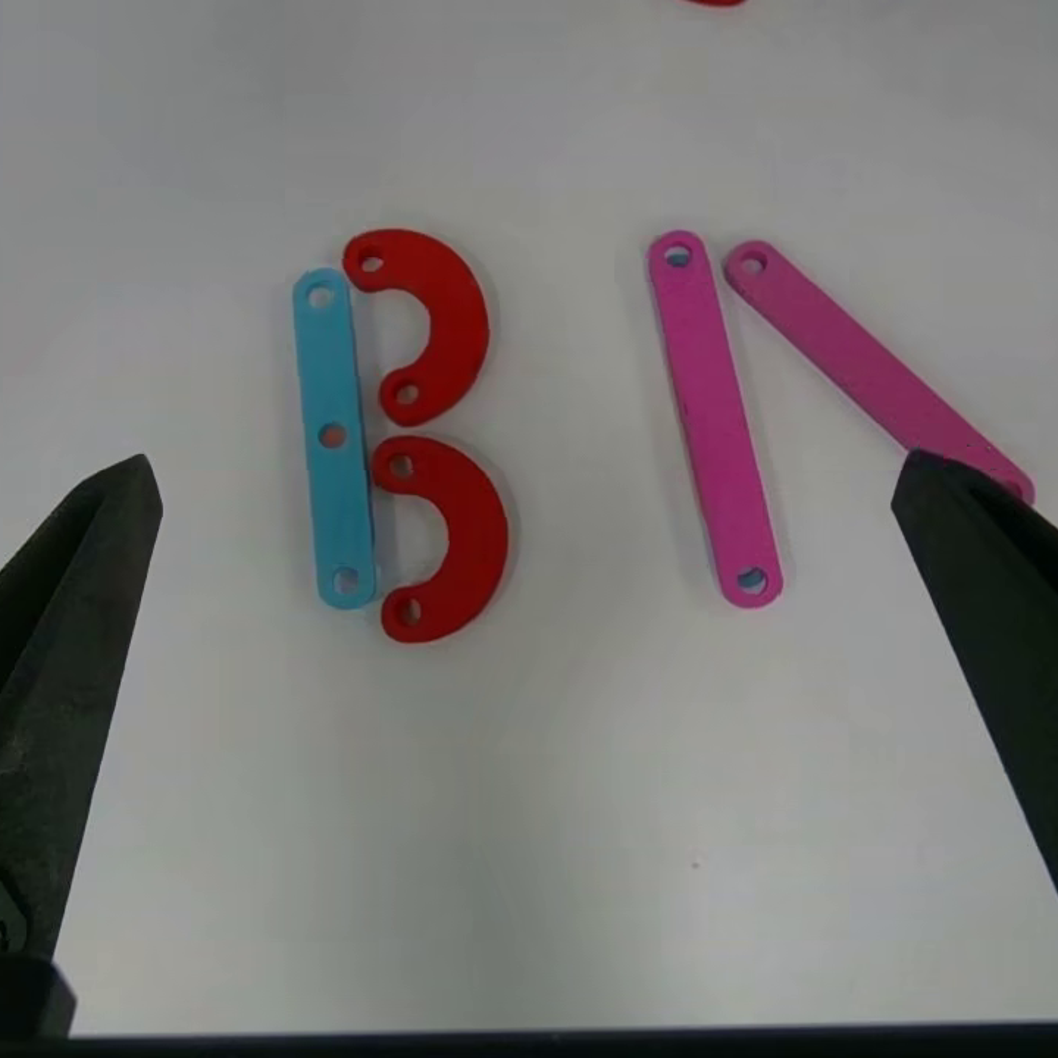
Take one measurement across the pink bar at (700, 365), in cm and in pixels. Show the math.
Real size ≈ 13.2 cm
Edges: (669, 232), (757, 606)
Size in the image = √((757 - 669)² + (606 - 232)²) = 384 px
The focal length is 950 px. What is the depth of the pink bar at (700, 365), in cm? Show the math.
Depth = focal length × real size / size in the image = 950 × 13.2 / 384 = 32.7 cm
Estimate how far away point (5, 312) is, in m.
0.367
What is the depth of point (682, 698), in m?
0.316
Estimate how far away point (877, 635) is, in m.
0.311
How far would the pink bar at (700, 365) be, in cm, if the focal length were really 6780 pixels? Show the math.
Depth = focal length × real size / size in the image = 6780 × 13.2 / 384 = 233.1 cm
